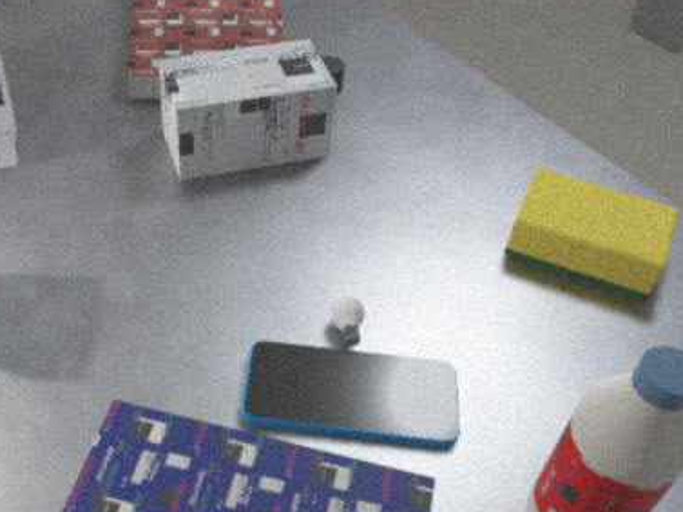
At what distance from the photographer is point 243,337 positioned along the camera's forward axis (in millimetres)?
605

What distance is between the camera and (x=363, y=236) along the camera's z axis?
0.693 metres

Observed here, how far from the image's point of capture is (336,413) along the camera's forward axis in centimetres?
55.7

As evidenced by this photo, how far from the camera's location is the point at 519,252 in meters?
0.687

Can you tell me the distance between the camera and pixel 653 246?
659 millimetres

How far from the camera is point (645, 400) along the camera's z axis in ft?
1.415

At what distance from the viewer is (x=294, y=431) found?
1.812 ft

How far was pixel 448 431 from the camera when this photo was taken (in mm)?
557

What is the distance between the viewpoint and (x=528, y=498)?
1.760ft
